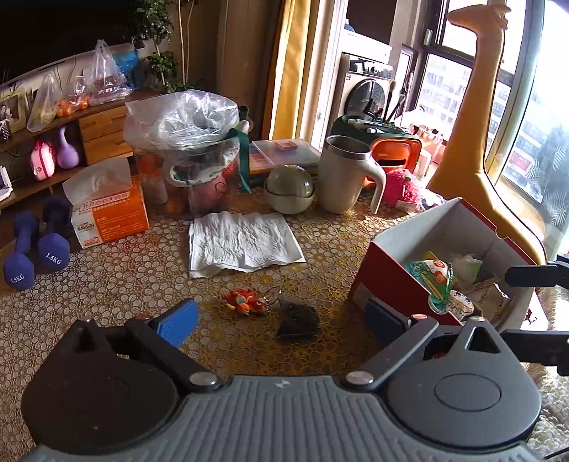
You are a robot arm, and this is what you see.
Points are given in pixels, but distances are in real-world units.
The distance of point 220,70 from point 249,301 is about 163 cm.
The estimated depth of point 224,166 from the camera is 43 cm.
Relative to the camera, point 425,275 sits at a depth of 34 cm.
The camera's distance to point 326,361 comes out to 29 cm.
